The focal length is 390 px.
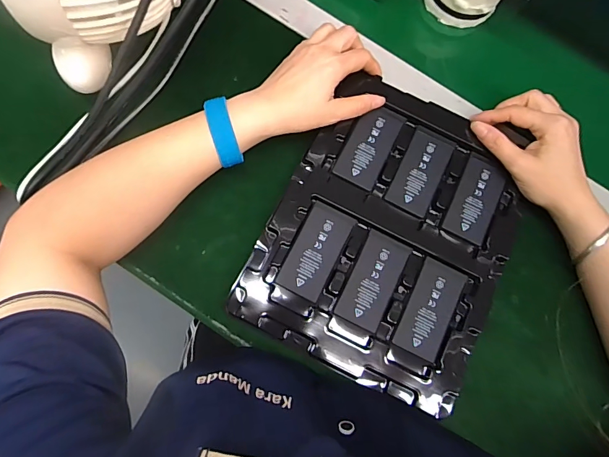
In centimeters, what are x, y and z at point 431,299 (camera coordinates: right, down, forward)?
(11.9, 6.6, 36.3)

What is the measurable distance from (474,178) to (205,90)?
0.932 feet

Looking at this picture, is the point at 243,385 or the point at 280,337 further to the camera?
the point at 280,337

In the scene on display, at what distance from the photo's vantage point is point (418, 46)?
0.49 metres

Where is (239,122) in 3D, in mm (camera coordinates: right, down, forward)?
(-57, -92, 338)

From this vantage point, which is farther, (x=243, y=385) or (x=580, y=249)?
(x=580, y=249)

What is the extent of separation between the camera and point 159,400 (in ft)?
0.80

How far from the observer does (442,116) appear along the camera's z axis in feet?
1.31

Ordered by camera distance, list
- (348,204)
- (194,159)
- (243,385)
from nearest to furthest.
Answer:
(243,385), (194,159), (348,204)

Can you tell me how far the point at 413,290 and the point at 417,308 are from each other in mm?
17

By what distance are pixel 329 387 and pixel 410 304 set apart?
0.11 m

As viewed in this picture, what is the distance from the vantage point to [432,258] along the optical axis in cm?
37.0

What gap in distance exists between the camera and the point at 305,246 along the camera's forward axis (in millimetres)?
363

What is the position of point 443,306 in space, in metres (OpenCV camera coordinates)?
(0.129, 0.073, 0.362)

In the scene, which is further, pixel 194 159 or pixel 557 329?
pixel 557 329

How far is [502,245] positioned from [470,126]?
12.2cm

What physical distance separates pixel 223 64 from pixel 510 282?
36.2cm

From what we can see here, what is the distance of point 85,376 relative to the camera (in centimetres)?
23.7

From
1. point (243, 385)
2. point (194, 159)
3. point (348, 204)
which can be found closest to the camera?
point (243, 385)

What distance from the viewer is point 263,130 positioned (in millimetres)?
342

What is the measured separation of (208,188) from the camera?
370 millimetres

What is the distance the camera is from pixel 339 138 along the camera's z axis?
38.4cm

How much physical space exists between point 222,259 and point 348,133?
0.571ft
